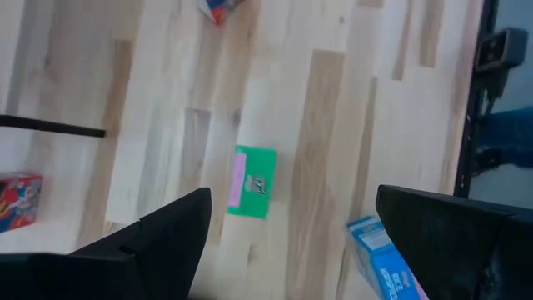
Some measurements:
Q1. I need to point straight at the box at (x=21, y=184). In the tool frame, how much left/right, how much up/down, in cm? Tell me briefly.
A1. It's 34.9 centimeters to the left and 10.9 centimeters down.

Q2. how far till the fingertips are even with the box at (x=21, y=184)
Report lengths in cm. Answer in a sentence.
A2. Only counting the approach direction, the box at (x=21, y=184) is forward of the fingertip plane by 22.9 centimeters.

